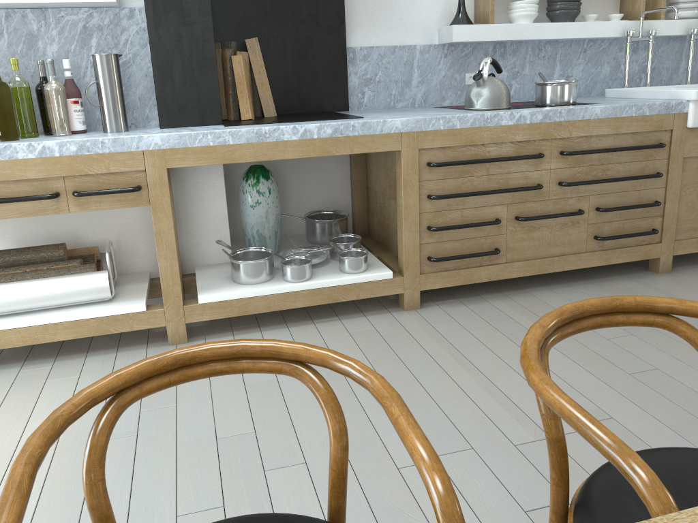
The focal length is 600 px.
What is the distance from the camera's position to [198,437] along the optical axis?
2.05m

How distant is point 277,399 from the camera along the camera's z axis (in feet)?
7.47

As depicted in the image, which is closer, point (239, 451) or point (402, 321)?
point (239, 451)

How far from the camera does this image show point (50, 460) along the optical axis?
1.97m

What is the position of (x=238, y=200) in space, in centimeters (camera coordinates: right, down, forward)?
(-67, -26, 366)

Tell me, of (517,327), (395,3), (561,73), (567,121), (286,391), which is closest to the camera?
(286,391)

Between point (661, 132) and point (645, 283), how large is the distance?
0.82 metres

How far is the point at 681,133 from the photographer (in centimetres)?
326

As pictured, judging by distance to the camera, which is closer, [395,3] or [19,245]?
[19,245]

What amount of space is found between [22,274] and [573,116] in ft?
8.88

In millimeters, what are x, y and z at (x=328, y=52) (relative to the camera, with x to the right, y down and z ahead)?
(-120, -1107, 3495)

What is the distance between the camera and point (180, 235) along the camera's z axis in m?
3.18

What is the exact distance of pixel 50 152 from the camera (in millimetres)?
2456

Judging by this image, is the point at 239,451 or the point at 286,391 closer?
the point at 239,451

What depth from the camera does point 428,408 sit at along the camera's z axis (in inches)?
85.3

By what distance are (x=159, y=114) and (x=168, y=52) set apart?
11.2 inches

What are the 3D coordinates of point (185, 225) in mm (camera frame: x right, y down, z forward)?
(-860, -96, 3169)

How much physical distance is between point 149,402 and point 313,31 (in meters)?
2.22

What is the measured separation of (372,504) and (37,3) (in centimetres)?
241

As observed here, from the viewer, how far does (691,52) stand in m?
3.95

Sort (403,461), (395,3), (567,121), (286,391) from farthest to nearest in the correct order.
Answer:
1. (395,3)
2. (567,121)
3. (286,391)
4. (403,461)

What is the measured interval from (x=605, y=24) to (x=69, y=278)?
341cm

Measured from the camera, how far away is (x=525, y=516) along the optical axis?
1.62 m
